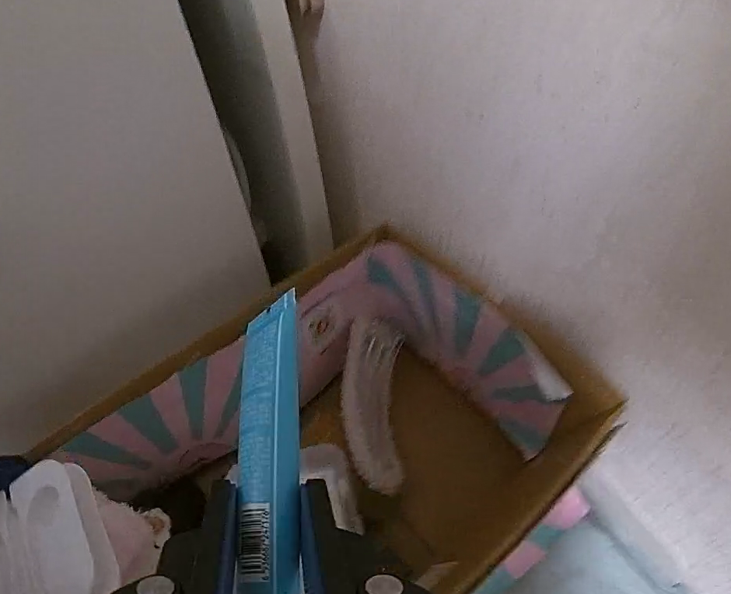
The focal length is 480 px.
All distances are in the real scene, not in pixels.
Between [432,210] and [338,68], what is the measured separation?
0.09 metres

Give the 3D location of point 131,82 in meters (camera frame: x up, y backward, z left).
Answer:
(0.113, -0.203, 0.110)

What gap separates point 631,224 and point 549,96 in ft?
0.18

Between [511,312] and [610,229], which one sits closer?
[610,229]

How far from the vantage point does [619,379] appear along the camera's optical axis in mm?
202

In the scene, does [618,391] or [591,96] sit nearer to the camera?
[591,96]

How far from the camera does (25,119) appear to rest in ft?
0.58

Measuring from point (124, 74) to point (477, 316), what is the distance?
21.7 centimetres

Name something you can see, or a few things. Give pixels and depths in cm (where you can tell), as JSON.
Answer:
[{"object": "blue tube", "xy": [268, 451], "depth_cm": 11.9}, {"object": "grey vertical pipe", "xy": [233, 78], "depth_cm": 25.2}, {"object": "white fluffy strip", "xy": [373, 412], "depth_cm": 28.2}, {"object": "box", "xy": [587, 447], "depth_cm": 18.9}, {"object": "earphone case", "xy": [47, 548]}]

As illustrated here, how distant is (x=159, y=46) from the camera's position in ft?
0.67

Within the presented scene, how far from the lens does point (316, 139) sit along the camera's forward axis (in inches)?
11.89

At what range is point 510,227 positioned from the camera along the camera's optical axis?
0.22 metres

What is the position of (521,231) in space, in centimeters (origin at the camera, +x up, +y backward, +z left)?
(3.2, -21.4, -7.3)

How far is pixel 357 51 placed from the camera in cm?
22.8

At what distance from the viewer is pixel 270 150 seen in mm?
275

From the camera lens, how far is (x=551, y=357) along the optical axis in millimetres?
229

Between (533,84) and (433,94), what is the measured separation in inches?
2.20

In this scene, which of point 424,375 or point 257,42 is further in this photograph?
point 424,375
